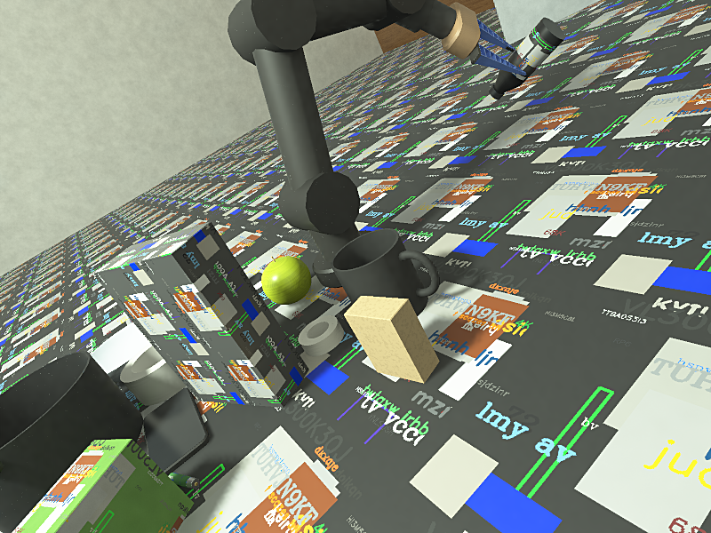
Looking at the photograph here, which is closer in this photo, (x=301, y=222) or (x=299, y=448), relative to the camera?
(x=299, y=448)

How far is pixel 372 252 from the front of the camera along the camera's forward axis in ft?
1.981

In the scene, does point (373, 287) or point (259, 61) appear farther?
point (259, 61)

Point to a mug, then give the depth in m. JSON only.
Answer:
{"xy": [384, 270], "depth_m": 0.522}

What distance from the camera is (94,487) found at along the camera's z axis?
385mm

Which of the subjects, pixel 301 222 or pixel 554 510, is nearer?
pixel 554 510

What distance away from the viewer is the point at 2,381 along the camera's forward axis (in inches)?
43.69

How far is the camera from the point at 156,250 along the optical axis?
1.557 feet

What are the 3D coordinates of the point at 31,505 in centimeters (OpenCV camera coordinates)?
(-36.1, 26.7, 51.8)

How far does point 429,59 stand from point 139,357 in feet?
7.710

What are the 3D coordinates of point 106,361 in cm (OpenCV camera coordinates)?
(-45.3, 17.2, 84.6)

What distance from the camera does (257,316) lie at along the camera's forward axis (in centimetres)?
51.0

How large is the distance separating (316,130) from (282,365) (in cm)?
32.9

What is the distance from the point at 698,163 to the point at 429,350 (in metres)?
0.407

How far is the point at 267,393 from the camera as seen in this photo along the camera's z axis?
1.708ft

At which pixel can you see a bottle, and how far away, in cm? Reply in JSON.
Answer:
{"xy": [529, 56], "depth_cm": 85.3}

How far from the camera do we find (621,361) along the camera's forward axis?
37.5 centimetres

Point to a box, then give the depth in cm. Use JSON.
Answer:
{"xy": [205, 318], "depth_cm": 48.1}

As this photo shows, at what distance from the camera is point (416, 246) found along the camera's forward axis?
2.342 feet

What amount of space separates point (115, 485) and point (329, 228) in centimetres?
39.8
